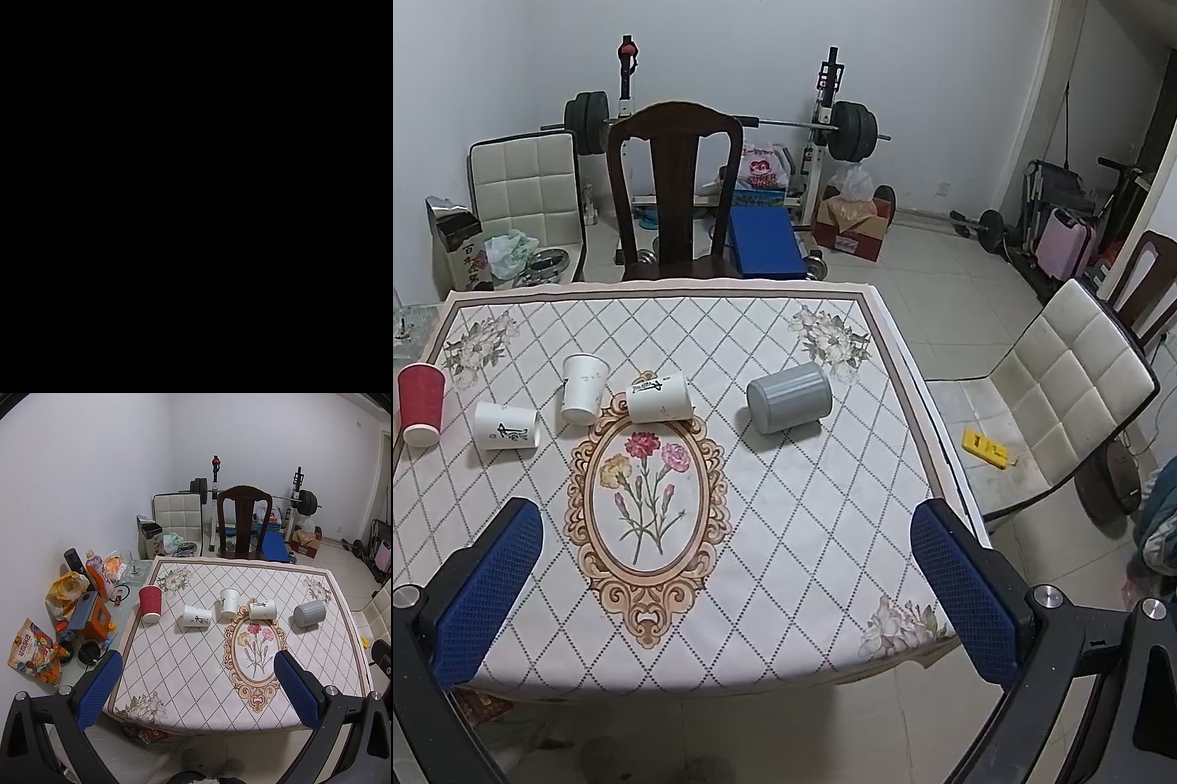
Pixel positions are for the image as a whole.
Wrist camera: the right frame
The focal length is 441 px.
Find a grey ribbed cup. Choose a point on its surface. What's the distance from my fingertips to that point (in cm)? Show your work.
Where the fingertips would meet: at (730, 496), depth ≈ 12.9 cm
Grey ribbed cup: at (788, 397), depth ≈ 61.5 cm
Forward = object depth − fingertip depth = 61.5 − 12.9 = 48.6 cm
Right of the fingertips ≈ 8.5 cm
Down from the fingertips ≈ -0.4 cm
Distance = √(forward² + right² + down²) = √(48.6² + 8.5² + (-0.4)²) = 49.3 cm
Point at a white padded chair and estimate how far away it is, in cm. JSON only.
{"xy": [1058, 405], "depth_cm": 93.5}
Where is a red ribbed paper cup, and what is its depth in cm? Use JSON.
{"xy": [422, 405], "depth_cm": 57.0}
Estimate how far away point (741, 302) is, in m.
0.868
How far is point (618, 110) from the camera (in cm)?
197.1
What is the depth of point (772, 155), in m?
2.170
